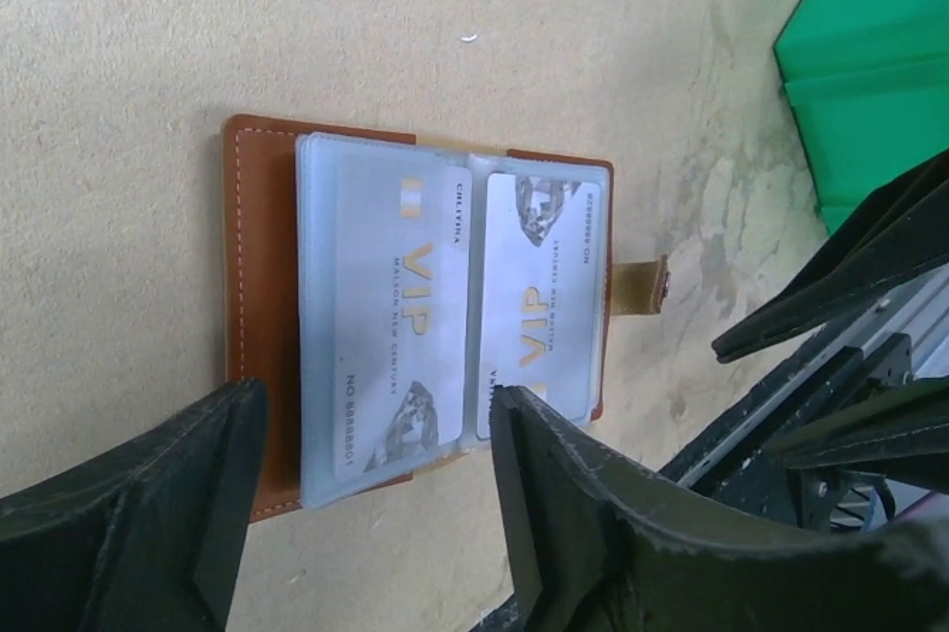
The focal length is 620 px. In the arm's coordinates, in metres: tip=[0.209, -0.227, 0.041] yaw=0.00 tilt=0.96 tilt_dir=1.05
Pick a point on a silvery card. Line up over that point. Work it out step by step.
Silvery card: at (402, 198)
Going straight down, the gripper lands at: (349, 385)
Error right in the image: about 0.017 m
Error up in the image: about 0.050 m
Image right, in the arm's axes = (cos(yaw), sin(yaw)) = (cos(0.00), sin(0.00)) = (1.000, 0.000)
Image up, in the arm's axes = (-sin(yaw), cos(yaw)) = (0.000, 1.000)
Move = error right * image right + error up * image up = 0.017 * (1.000, 0.000) + 0.050 * (0.000, 1.000) = (0.017, 0.050) m
New position = tip + move = (0.209, -0.227) + (0.017, 0.050) = (0.226, -0.177) m
Length of the move = sqrt(0.017^2 + 0.050^2) = 0.053 m
Already lined up (within 0.02 m)? 0.053 >= 0.02, so no
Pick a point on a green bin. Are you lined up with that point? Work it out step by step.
Green bin: at (888, 48)
Going straight down, the gripper lands at: (349, 385)
Error right in the image: about 0.268 m
Error up in the image: about 0.133 m
Image right, in the arm's axes = (cos(yaw), sin(yaw)) = (cos(0.00), sin(0.00)) = (1.000, 0.000)
Image up, in the arm's axes = (-sin(yaw), cos(yaw)) = (0.000, 1.000)
Move = error right * image right + error up * image up = 0.268 * (1.000, 0.000) + 0.133 * (0.000, 1.000) = (0.268, 0.133) m
New position = tip + move = (0.209, -0.227) + (0.268, 0.133) = (0.477, -0.094) m
Length of the move = sqrt(0.268^2 + 0.133^2) = 0.299 m
Lined up (within 0.02 m)? 0.299 >= 0.02, so no
